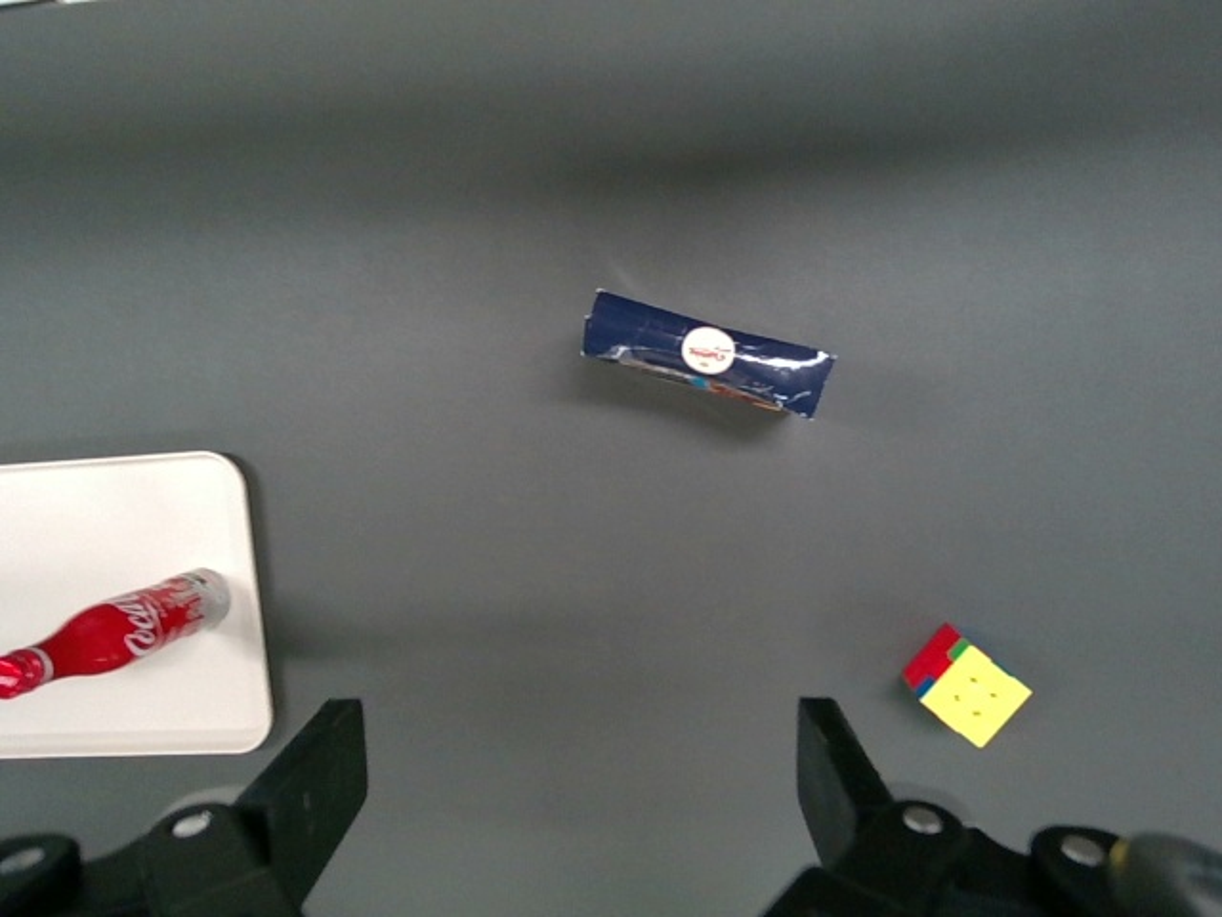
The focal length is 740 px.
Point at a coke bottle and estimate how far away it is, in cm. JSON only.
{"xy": [107, 637], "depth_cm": 52.2}
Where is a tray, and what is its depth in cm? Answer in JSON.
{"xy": [115, 516], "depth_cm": 64.6}
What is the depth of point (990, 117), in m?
0.545
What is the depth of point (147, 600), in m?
0.567
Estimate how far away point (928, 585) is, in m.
0.581
